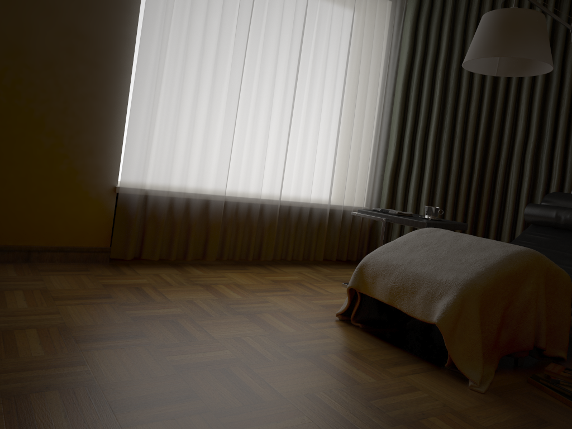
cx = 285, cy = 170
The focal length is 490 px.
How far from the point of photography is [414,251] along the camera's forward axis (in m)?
2.32

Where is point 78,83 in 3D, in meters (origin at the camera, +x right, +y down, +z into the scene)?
(-1.22, -0.51, 2.89)

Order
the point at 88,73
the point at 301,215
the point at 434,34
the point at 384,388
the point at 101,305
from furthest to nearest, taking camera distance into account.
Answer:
the point at 434,34 > the point at 301,215 > the point at 88,73 > the point at 101,305 > the point at 384,388

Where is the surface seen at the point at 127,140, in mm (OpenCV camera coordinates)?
(-964, -180, 2992)

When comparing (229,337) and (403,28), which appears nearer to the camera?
(229,337)

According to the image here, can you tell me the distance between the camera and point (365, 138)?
4053 millimetres

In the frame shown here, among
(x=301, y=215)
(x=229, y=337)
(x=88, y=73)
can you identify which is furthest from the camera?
(x=301, y=215)

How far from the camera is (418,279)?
6.94 feet

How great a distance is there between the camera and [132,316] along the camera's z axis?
2.15 meters

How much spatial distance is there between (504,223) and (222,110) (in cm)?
243

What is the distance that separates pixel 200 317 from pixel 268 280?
3.07 feet

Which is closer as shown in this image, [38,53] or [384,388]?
[384,388]

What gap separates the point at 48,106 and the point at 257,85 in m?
1.34

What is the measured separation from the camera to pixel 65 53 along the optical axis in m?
2.84

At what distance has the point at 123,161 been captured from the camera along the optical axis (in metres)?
2.99

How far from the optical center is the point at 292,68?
11.8ft

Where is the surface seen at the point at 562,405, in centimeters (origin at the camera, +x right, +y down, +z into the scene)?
(101, 86, 180)

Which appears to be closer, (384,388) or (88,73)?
(384,388)

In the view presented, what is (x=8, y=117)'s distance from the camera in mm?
2709

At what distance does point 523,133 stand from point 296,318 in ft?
8.40

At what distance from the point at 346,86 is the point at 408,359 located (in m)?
2.35

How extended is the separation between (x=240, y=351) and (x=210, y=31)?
6.92ft

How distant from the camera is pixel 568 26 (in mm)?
3080
